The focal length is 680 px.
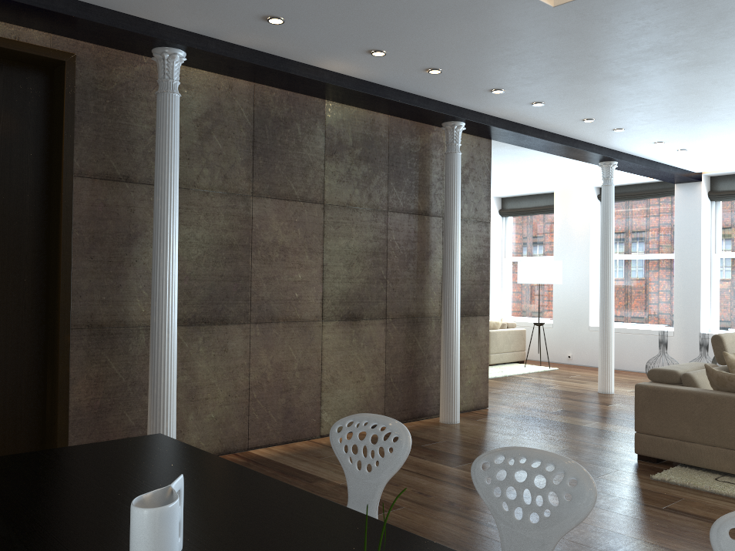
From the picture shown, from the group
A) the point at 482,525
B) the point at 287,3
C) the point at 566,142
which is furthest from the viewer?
the point at 566,142

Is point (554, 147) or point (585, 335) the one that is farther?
point (585, 335)

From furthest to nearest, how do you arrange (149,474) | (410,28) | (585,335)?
(585,335)
(410,28)
(149,474)

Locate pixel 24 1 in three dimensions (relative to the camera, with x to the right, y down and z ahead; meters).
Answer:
(-1.95, -1.56, 3.88)

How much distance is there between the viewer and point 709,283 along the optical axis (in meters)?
10.2

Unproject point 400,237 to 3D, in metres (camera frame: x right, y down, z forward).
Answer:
(0.31, -0.36, 6.48)

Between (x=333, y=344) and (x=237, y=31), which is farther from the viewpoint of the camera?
(x=333, y=344)

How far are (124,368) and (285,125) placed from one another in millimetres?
2305

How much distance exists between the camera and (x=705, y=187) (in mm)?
10088

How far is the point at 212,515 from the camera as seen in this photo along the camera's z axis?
1755 mm

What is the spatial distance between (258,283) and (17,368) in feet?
5.91

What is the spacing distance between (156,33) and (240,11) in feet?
2.02

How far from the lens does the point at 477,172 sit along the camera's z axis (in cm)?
724

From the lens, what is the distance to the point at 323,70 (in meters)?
5.32

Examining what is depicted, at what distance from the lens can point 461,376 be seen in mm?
7084

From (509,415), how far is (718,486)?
260 cm

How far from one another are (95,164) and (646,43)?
3.82 m

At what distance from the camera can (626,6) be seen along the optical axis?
4.05 metres

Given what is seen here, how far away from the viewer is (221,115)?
17.1 feet

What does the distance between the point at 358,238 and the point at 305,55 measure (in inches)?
69.0

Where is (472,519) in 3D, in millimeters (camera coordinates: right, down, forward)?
(598, 1384, 3890)

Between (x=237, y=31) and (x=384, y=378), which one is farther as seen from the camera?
(x=384, y=378)

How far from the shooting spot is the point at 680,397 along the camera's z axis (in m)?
5.01
